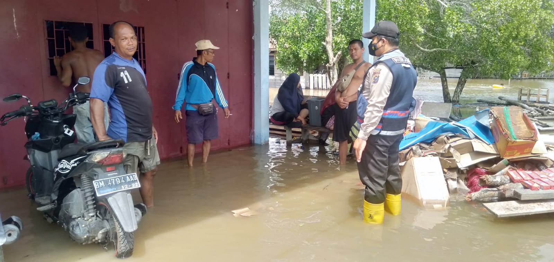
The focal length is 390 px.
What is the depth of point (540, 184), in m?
4.164
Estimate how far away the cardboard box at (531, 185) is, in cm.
420.7
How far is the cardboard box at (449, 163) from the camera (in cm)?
503.1
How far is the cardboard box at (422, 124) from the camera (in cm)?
632.4
